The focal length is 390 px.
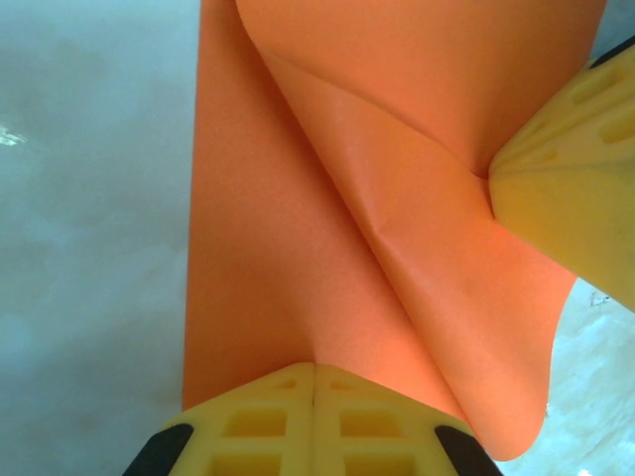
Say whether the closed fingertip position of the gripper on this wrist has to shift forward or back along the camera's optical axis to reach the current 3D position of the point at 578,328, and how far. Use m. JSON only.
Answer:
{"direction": "forward", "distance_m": 0.044}

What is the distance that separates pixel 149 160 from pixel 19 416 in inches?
2.06

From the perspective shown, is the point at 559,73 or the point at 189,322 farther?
the point at 559,73

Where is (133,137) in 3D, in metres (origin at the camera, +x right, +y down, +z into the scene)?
(-0.029, -0.017, 0.064)

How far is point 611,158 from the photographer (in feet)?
0.204

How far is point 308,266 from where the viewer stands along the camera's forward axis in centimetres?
8.4

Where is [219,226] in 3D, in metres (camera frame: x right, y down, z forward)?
(-0.017, -0.003, 0.074)

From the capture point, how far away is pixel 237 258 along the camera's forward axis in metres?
0.077

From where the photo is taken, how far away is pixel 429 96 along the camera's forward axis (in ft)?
0.275

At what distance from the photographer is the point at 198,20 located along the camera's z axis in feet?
0.206

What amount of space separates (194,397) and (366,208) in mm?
54

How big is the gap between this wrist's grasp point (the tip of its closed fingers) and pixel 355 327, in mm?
17

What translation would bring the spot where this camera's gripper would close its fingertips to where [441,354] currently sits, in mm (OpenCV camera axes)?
(34, -4, 12)

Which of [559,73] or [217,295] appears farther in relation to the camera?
[559,73]

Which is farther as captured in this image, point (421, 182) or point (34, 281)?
point (421, 182)

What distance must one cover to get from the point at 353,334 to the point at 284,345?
18mm

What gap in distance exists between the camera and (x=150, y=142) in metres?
0.065

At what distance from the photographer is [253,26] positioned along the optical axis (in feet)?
0.214

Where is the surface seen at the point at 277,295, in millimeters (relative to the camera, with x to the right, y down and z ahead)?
(-7, 11, 83)

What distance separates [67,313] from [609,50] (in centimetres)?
14.2

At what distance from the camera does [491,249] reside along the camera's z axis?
102mm

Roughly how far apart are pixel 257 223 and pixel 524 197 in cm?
5.7

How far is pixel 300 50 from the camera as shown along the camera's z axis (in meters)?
0.069

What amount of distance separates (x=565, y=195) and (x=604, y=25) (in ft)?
0.206

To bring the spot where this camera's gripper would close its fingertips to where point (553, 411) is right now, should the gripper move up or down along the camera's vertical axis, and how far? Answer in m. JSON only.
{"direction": "down", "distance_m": 0.031}
